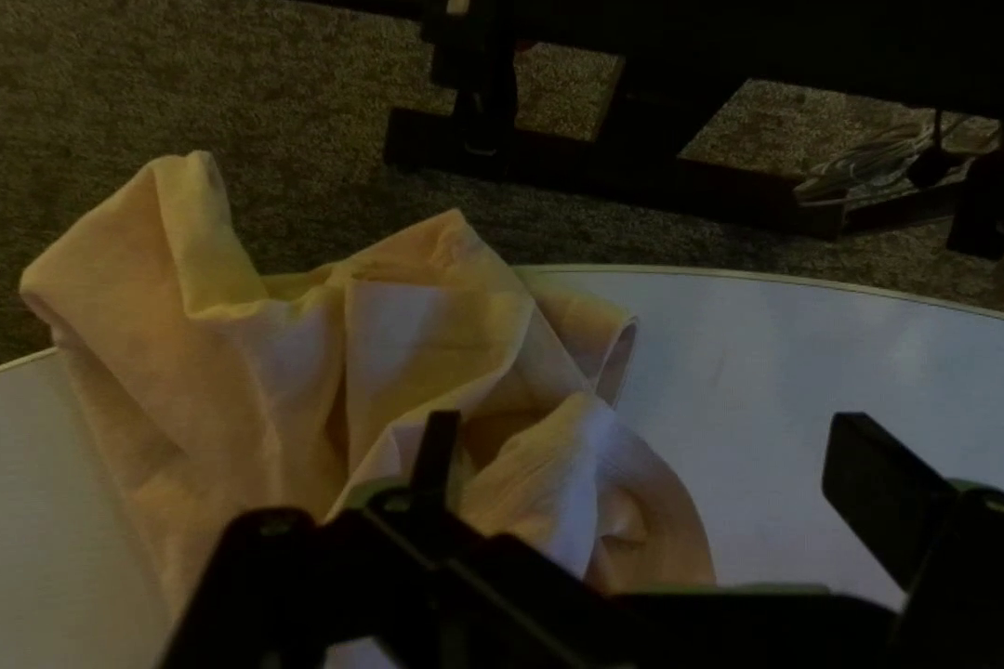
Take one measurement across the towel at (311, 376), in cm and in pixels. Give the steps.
Actual span ≈ 21.1 cm
Edge pixels: (74, 390), (628, 359)
Span in the image = √((628 - 74)² + (390 - 359)²) = 555 px
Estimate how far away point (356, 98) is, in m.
0.98
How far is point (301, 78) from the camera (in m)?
0.99
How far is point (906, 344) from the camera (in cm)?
25.5
